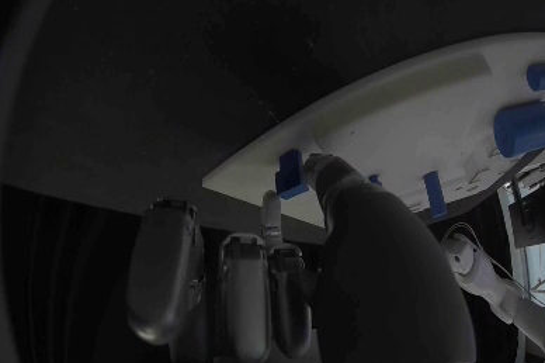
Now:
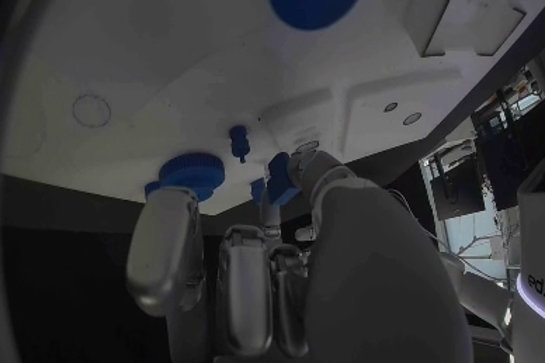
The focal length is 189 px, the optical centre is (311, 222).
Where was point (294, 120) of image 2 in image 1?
[413, 198]
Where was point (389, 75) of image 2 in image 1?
[457, 177]
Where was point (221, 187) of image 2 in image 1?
hidden
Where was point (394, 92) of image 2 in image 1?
[459, 184]
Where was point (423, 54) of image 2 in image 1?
[469, 181]
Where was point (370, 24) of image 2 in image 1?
[449, 169]
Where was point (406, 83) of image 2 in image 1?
[466, 179]
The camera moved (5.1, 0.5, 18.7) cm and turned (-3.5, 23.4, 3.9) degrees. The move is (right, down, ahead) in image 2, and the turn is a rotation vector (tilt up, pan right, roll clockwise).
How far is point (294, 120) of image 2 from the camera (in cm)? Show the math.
Same point in image 1: (413, 198)
Lens distortion: too large to triangulate
Estimated depth ~ 13.3 cm
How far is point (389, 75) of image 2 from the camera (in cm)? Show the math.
Same point in image 1: (457, 177)
Lens distortion: too large to triangulate
Estimated depth ~ 12.1 cm
